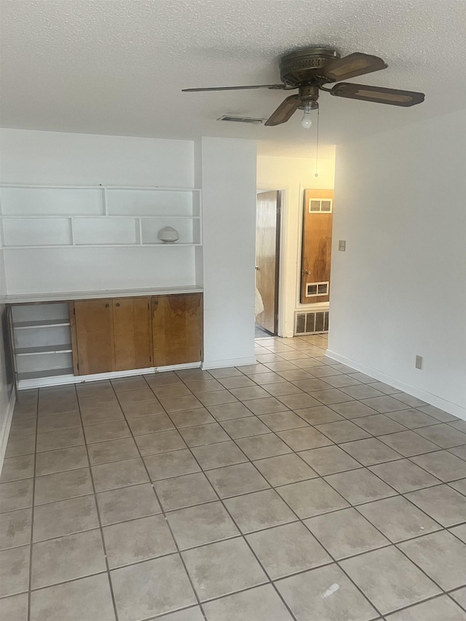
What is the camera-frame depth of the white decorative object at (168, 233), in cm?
464.1
